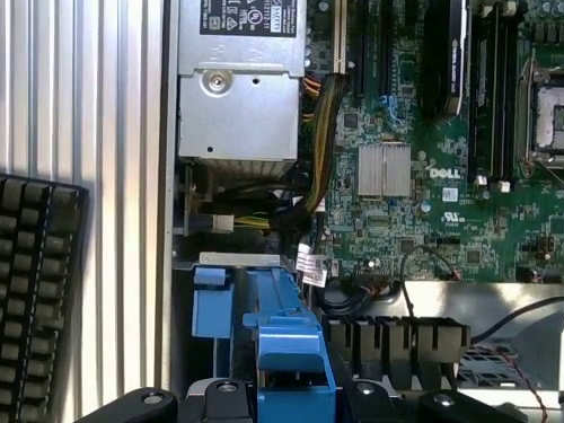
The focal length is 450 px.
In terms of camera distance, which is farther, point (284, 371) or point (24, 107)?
point (24, 107)

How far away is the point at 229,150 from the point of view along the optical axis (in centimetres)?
23.4

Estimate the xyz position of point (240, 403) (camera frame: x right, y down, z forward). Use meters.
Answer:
(-0.009, 0.044, 0.100)

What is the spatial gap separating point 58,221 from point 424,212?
1.030 feet

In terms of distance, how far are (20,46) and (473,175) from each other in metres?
0.418

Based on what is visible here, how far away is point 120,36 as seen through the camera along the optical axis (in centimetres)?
39.6

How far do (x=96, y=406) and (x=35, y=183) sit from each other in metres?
0.214

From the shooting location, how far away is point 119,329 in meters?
0.400

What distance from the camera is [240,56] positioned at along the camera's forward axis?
9.20 inches

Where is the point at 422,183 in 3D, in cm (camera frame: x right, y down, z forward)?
(12.1, -2.4, 39.2)

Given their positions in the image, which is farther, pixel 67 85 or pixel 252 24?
pixel 67 85

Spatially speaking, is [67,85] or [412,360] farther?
[67,85]

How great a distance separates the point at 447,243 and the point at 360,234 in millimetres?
74

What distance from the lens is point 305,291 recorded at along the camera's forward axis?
389 millimetres

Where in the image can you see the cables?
[318, 142]

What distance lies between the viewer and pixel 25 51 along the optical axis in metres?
0.391

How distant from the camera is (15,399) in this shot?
0.356 m

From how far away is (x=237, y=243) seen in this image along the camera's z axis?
1.031ft
